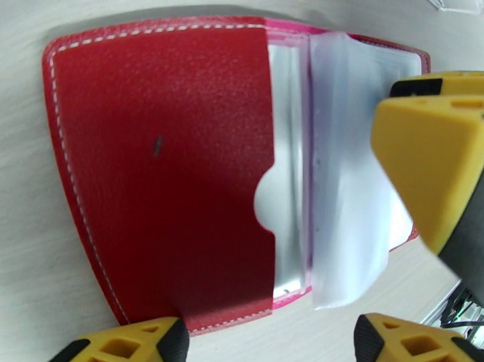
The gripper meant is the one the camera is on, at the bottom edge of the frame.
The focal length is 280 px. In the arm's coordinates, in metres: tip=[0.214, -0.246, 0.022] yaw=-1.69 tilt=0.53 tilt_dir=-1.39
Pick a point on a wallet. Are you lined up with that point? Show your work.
Wallet: pixel (196, 128)
Going straight down, the gripper lands at: (247, 315)
Error right in the image ≈ -0.015 m
Error up in the image ≈ 0.070 m
Image right, in the arm's axes = (cos(yaw), sin(yaw)) = (cos(-1.69), sin(-1.69)) = (-0.119, -0.993)
Image up, in the arm's axes = (-sin(yaw), cos(yaw)) = (0.993, -0.119)
Move = error right × image right + error up × image up = -0.015 × (-0.119, -0.993) + 0.070 × (0.993, -0.119) = (0.071, 0.007) m
Target = tip + move = (0.214, -0.246) + (0.071, 0.007) = (0.285, -0.239) m
Length of the move = √(0.071² + 0.007²) = 0.071 m
Lined up (within 0.02 m)? 0.071 ≥ 0.02, so no
